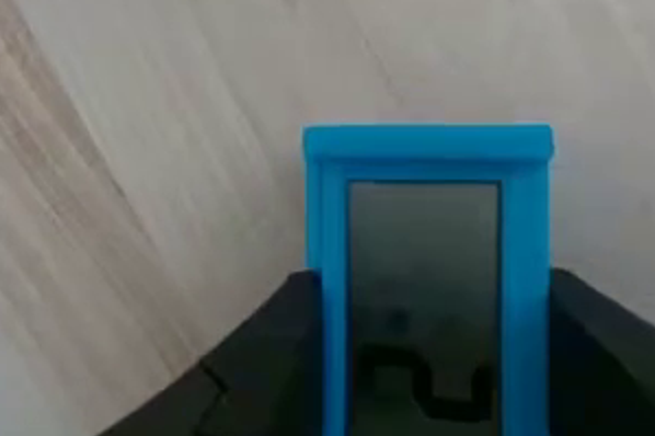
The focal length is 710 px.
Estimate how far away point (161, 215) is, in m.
0.117
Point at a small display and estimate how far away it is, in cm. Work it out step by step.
Pixel: (426, 224)
Edges: (349, 349), (498, 349)
Span in the image = 498 − 349 = 149 px
Actual span ≈ 2.1 cm
Distance = focal length × actual span ÷ span in the image = 710 × 2.1 ÷ 149 = 10.0 cm
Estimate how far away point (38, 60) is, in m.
0.119
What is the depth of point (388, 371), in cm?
10.0
